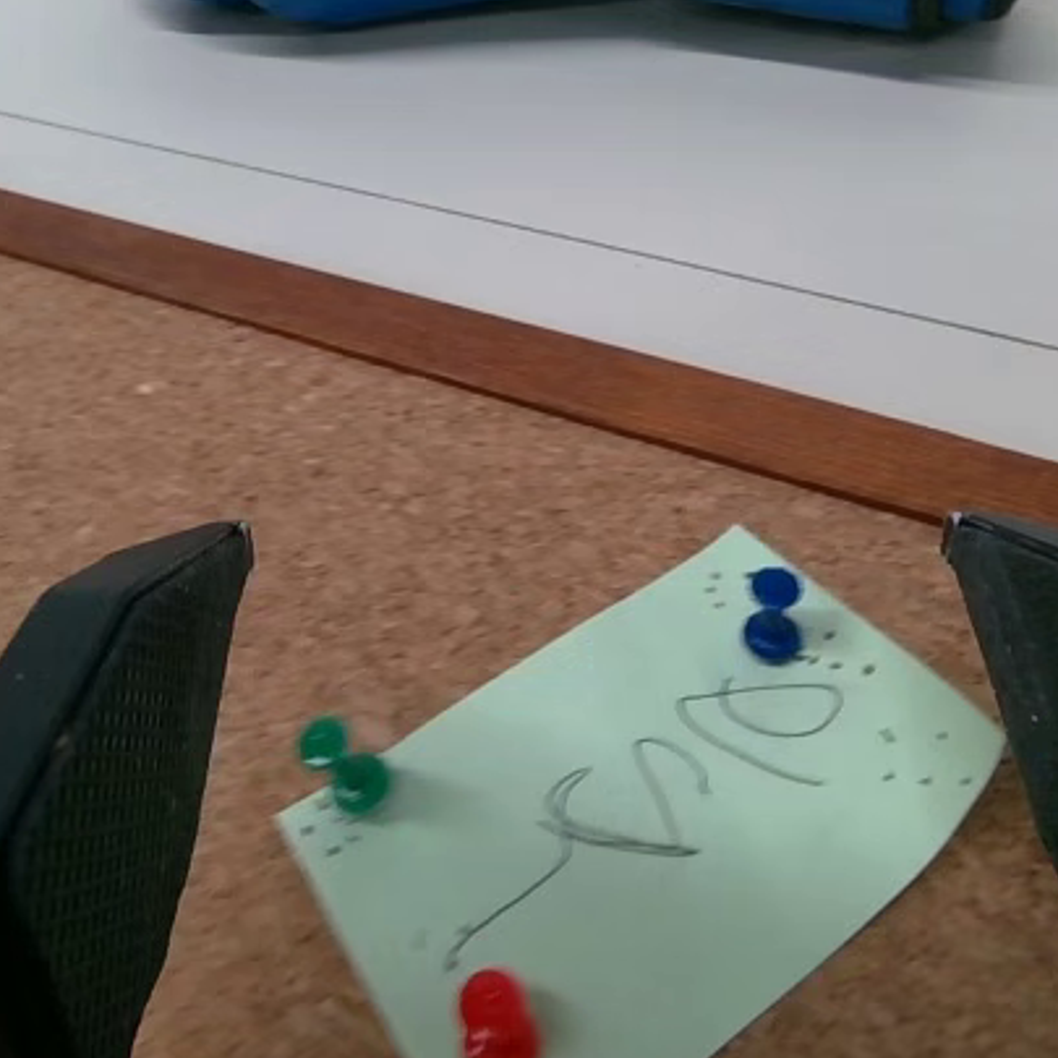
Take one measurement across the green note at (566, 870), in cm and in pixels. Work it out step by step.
Physical size ≈ 8.1 cm
Edges: (354, 968), (957, 691)
Apparent size = √((957 − 354)² + (968 − 691)²) = 664 px
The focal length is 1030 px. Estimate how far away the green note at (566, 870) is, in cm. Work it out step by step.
Depth = focal length × physical size / apparent size = 1030 × 8.1 / 664 = 12.6 cm
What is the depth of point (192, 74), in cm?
29.1
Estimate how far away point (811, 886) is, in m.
0.116
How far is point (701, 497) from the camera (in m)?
0.156
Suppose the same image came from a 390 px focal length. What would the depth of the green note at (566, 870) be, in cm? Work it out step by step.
Depth = focal length × physical size / apparent size = 390 × 8.1 / 664 = 4.8 cm
